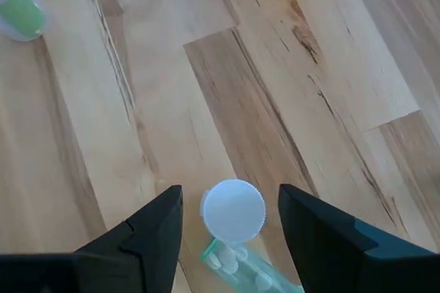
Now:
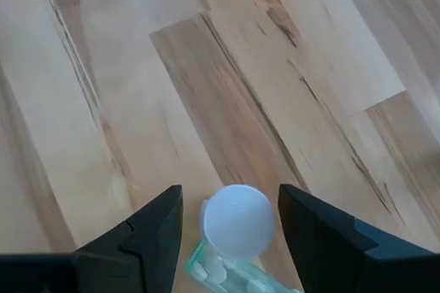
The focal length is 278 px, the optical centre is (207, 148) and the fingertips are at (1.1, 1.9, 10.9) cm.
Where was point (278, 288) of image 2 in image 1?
[283, 282]
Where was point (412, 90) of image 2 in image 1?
[425, 111]
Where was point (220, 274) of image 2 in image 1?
[233, 265]
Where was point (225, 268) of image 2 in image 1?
[237, 261]
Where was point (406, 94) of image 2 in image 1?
[419, 114]
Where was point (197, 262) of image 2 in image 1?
[212, 253]
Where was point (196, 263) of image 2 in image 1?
[211, 254]
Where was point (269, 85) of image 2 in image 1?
[289, 98]
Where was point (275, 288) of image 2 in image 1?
[281, 282]
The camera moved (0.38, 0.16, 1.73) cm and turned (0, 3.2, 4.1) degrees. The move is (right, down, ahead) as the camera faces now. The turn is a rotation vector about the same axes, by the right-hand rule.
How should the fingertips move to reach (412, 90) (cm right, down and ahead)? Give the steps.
Same point in image 1: (425, 111)
Lens distortion: small, but the parallax is too slight for a reliable depth
Depth by eye ≈ 17.5 cm
Right of the camera ≈ 13.1 cm
Down from the camera ≈ -3.7 cm
From the fingertips = (right, down, depth) - fingertips = (13.1, -3.7, 17.5) - (1.1, 1.9, 10.9) = (12.0, -5.6, 6.6) cm
Would closing now pinch that exact spot? no
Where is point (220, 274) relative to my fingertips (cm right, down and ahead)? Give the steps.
Same point in image 1: (233, 265)
Lens distortion: small
Without the rotation = (233, 265) rotated by (0, -3.2, -4.1) degrees = (226, 263)
Disparity in y = 263 - 274 = -11 px
Pixels from centre = 263 - 148 = 115 px
Depth = (focal length · move down - pixels from centre · move ahead) / disparity = (278 · 0.16 - 115 · 1.73) / (-11) = (44.48 - 198.95) / (-11) = -154.47 / (-11) = 14.0 cm
Right of the camera = (x - centre x) · depth / focal length = (220 - 207) · 14.0 / 278 = 0.7 cm
Down from the camera = (y - centre y) · depth / focal length = (274 - 148) · 14.0 / 278 = 6.3 cm
From the fingertips = (right, down, depth) - fingertips = (0.7, 6.3, 14.0) - (1.1, 1.9, 10.9) = (-0.4, 4.4, 3.1) cm
Would closing now pinch that exact spot? no
